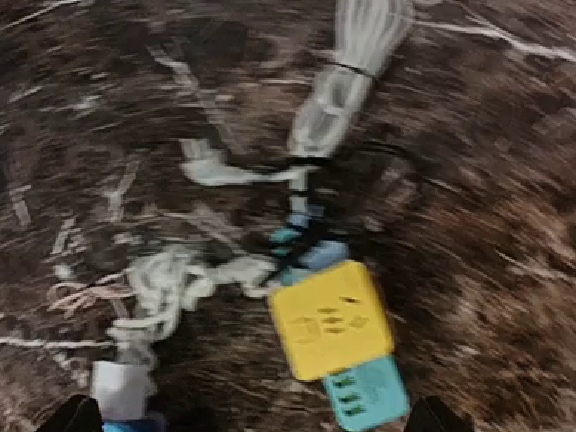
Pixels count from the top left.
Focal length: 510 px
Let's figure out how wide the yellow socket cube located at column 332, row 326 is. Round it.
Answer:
6cm
